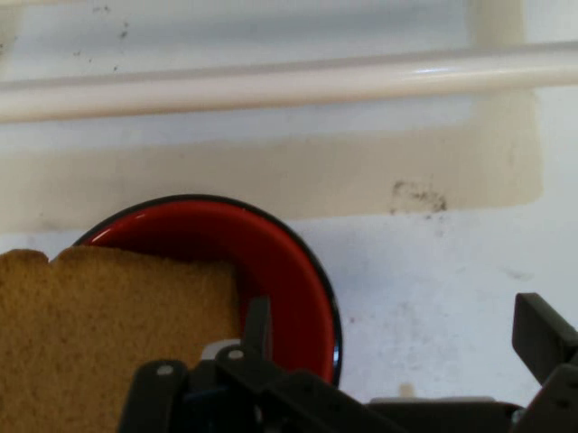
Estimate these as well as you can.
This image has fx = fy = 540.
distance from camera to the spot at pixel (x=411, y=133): 35.2 centimeters
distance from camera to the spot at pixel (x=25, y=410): 23.3 centimeters
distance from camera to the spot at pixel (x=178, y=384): 11.5 centimeters
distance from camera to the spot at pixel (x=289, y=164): 35.2 centimeters
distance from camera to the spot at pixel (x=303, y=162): 35.2 centimeters
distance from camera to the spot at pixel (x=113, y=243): 28.3 centimeters
